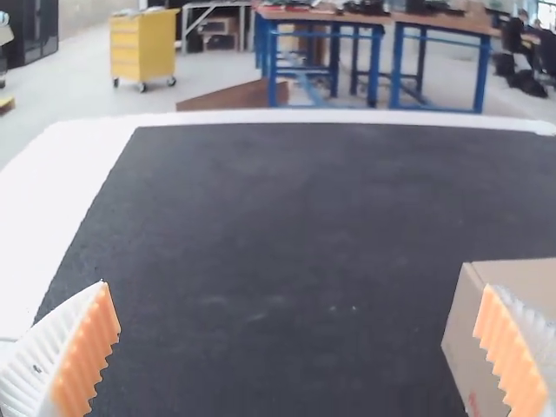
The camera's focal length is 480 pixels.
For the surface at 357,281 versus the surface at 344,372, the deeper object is the surface at 357,281.
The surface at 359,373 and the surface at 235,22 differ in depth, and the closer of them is the surface at 359,373.
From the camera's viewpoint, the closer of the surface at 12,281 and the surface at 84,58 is the surface at 12,281.
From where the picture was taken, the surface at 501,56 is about 6148 millimeters away.
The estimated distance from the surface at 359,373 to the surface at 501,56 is 6968 millimeters.
